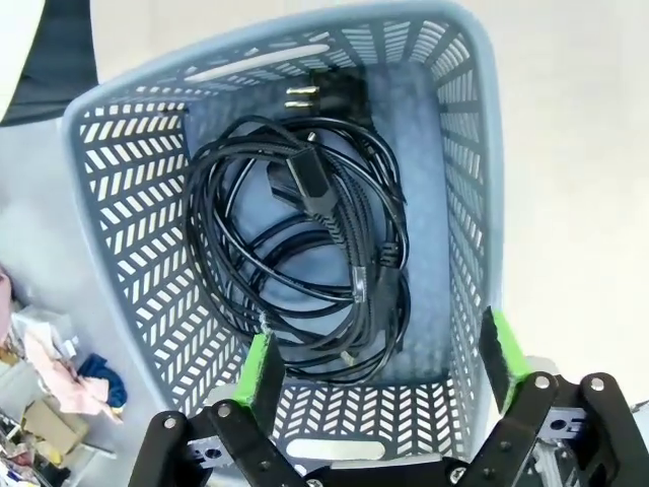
Question: Estimate depth: the spot at (255, 458). (Unit: centimetres)
Answer: 7.6cm.

Question: Which one is less deep in the scene, the spot at (166, 47) or the spot at (93, 110)?
Answer: The spot at (93, 110).

Question: Tell me the distance from the viewpoint to the spot at (315, 48). (Unit: centimetres)
Answer: 16.6cm.

